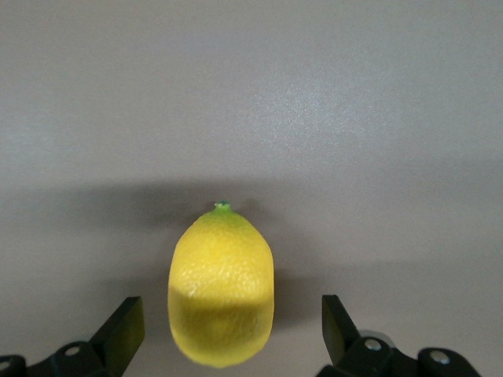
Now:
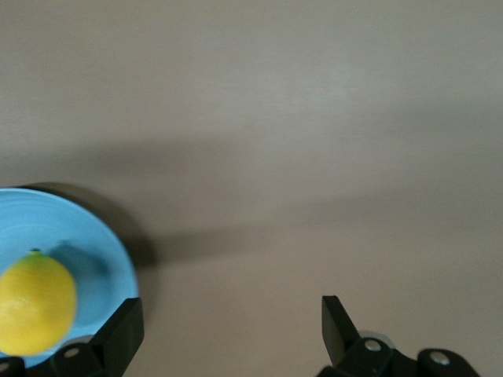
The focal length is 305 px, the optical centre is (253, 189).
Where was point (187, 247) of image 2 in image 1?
out of view
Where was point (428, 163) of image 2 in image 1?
[330, 92]
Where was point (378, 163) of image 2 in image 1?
[237, 87]
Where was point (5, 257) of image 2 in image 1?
out of view
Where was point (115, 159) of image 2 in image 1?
out of view
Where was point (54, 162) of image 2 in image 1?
out of view
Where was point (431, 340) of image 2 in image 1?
out of view
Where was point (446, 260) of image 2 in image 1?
[374, 269]
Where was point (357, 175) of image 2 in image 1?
[201, 105]
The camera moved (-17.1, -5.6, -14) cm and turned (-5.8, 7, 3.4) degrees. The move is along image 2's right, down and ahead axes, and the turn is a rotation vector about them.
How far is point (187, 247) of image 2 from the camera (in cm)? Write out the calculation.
In image 1: out of view, so can't triangulate
Depth ≈ 31.4 cm
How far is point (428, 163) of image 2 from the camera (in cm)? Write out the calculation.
In image 1: (330, 92)
Lens distortion: small
Corrected for the turn = (330, 92) rotated by (5.8, -7, -3.4) degrees = (287, 56)
Disparity in x = 287 − 428 = -141 px
Pixels from centre = 287 − 253 = 34 px
Depth = (focal length × move right − pixels from centre × move ahead) ÷ disparity = (305 × (-17.1) − 34 × (-14)) ÷ (-141) = (-5215.5 − (-476)) ÷ (-141) = -4739.5 ÷ (-141) = 33.6 cm
